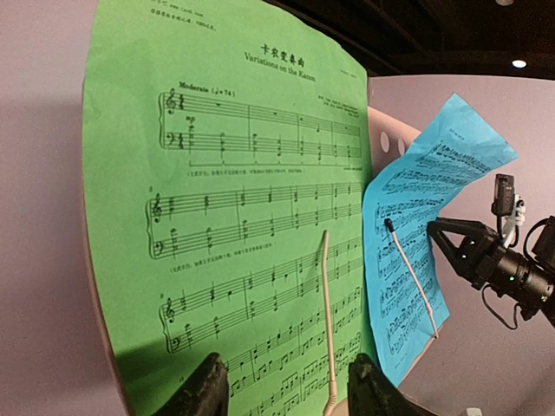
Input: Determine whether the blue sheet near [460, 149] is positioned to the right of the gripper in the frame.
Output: Yes
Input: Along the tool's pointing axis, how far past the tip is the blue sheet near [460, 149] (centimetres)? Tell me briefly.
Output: The blue sheet near [460, 149] is 14.7 cm ahead.
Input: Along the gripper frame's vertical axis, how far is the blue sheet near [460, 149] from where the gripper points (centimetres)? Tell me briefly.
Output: Shift 5.2 cm up to line up.
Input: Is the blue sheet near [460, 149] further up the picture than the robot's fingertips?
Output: Yes.
